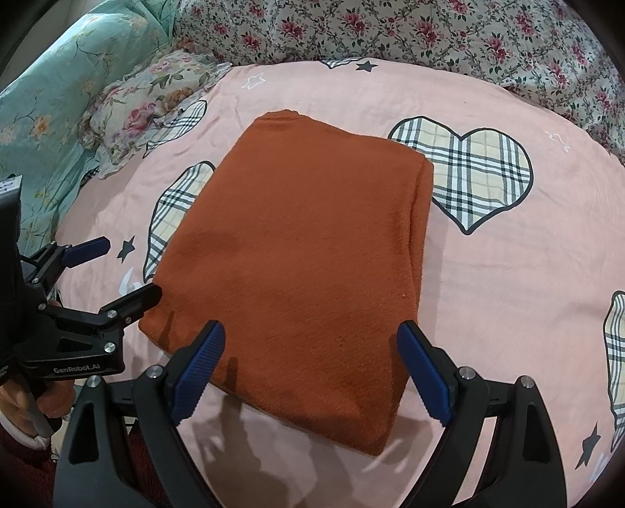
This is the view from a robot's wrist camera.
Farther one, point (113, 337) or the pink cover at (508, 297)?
The pink cover at (508, 297) is further away.
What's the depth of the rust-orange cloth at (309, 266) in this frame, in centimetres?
That's 17 cm.
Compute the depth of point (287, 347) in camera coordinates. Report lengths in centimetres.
Maybe 15 cm.
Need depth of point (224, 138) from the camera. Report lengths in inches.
Looks like 14 in.
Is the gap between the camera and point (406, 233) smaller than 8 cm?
No.
